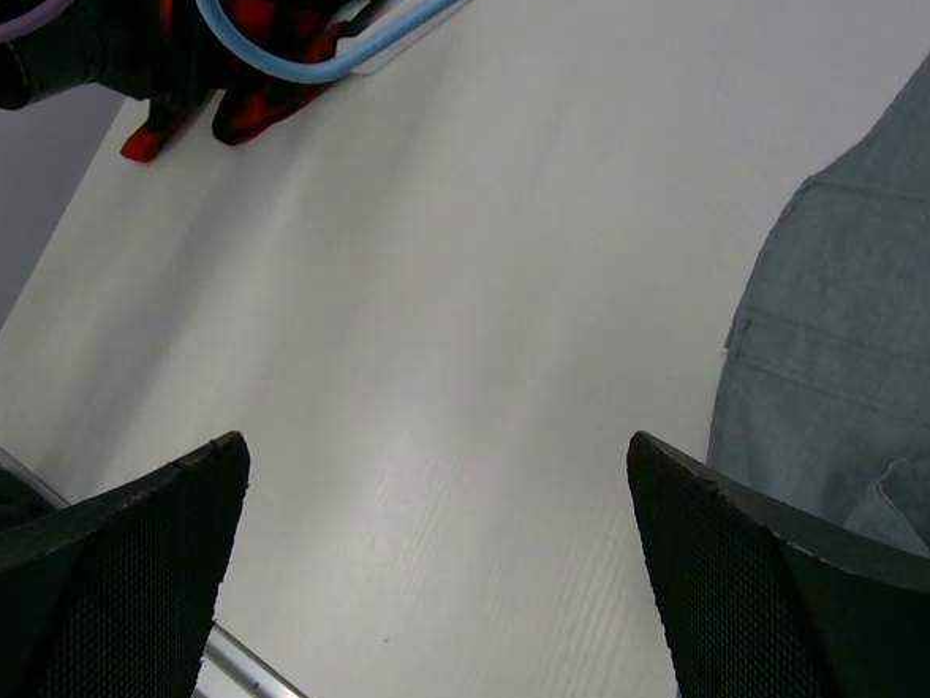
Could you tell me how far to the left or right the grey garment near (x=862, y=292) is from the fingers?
Right by 8.9 inches
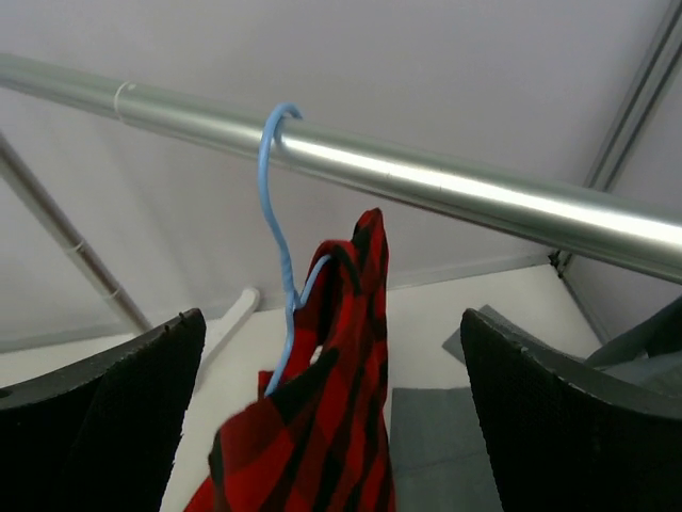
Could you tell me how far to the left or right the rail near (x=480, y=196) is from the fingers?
Right by 1.9 inches
